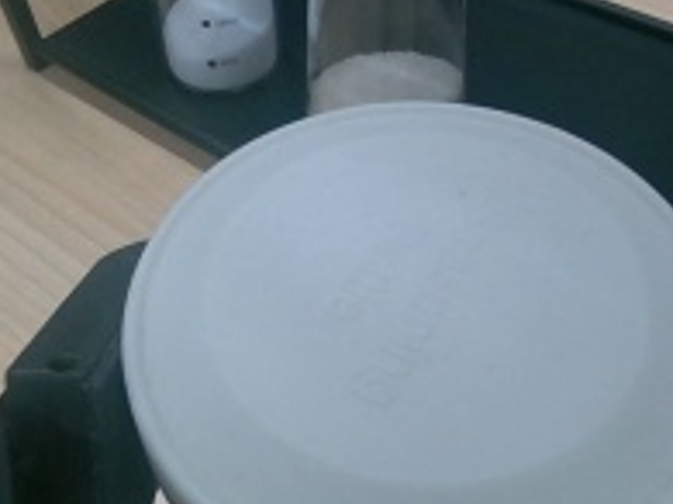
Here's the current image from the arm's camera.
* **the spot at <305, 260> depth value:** 8 cm
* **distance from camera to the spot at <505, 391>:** 7 cm
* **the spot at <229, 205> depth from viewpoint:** 9 cm
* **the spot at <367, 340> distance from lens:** 8 cm
